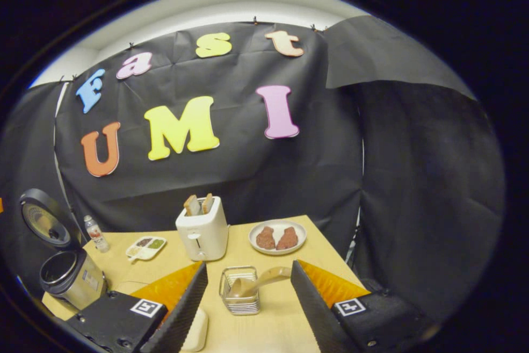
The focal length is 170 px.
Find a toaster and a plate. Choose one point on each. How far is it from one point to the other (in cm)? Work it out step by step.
Toaster: pixel (202, 229), depth ~ 45.8 cm
Plate: pixel (279, 224), depth ~ 63.7 cm
Difference in the image plane ~ 24.5 cm
Depth difference = 63.7 - 45.8 = 17.9 cm
Straight-line distance = sqrt(difference in the image plane**2 + depth difference**2) = sqrt(24.5**2 + 17.9**2) = 30.3 cm
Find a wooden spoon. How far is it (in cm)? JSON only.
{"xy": [245, 286], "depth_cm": 27.8}
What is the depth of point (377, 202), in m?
0.71
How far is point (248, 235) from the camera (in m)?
0.58
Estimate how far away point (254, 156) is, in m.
0.78
